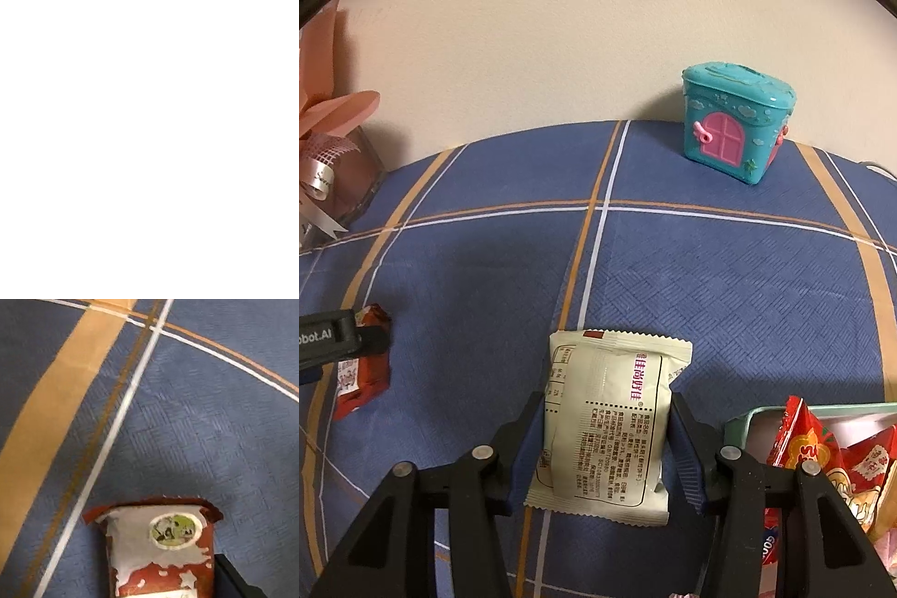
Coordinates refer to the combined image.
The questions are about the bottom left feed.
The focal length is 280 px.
Input: which is deeper point [241, 474] or point [42, 550]
Output: point [241, 474]
Input: For this image, determine the depth of the red-and-white biscuit packet located at [160, 591]. [cm]
Output: 9.6 cm
Input: If you measured from the camera, would point [8, 318] or point [47, 563] be closer?
Output: point [47, 563]
Input: From the camera, how far is point [98, 569]? [cm]
Output: 11.2 cm
Input: Find the distance between point [32, 444] and the camera. [cm]
Output: 12.4 cm
Input: Tell me how far it is between point [32, 444] and the red-and-white biscuit packet located at [160, 591]. [cm]
Output: 8.6 cm
